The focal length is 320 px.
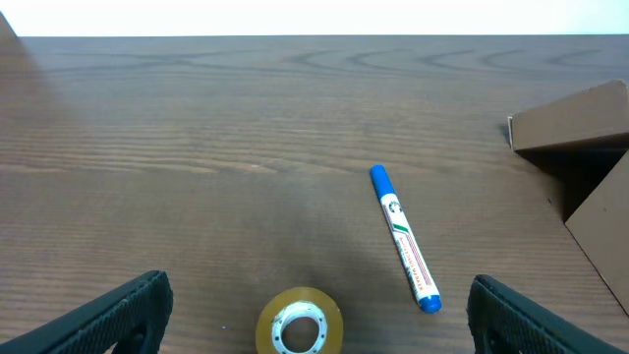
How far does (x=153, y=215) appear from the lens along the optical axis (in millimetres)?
290

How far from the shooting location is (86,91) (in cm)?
44.3

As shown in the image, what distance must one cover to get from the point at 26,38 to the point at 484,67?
0.79 m

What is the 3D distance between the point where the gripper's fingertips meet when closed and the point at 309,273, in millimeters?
158

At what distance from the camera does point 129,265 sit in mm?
255

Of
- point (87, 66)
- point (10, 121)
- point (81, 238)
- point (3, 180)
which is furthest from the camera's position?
point (87, 66)

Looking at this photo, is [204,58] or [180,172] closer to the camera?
[180,172]

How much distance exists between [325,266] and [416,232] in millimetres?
84

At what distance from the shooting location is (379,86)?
438 mm

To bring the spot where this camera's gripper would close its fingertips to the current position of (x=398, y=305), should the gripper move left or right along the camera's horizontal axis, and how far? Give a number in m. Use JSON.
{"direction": "right", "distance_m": 0.060}

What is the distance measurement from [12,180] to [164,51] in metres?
0.30

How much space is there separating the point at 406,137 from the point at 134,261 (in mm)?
294

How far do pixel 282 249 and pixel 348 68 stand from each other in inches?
12.44

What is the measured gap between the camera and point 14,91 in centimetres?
44.6

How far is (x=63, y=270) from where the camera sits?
25.2 cm

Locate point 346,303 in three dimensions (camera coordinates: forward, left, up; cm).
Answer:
(23.1, -2.1, -9.1)

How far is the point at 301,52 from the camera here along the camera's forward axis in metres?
0.52

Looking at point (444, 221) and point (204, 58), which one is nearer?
point (444, 221)

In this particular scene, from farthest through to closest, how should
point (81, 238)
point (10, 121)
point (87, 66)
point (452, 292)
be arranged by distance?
point (87, 66) > point (10, 121) > point (81, 238) > point (452, 292)

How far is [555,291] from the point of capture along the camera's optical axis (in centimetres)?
23.4

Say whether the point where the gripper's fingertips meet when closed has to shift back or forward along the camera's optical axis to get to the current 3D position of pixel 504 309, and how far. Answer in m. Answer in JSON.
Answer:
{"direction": "back", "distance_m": 0.019}

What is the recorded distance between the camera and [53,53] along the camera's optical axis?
531mm

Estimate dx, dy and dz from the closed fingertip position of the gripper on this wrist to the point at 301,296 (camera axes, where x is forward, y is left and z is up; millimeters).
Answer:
(123, 10, -47)

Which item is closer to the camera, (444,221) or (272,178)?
(444,221)

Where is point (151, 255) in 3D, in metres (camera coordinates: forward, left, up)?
(0.261, 0.136, -0.064)

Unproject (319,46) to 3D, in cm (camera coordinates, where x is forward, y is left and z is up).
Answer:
(52.8, -0.5, 21.7)

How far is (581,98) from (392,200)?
0.17m
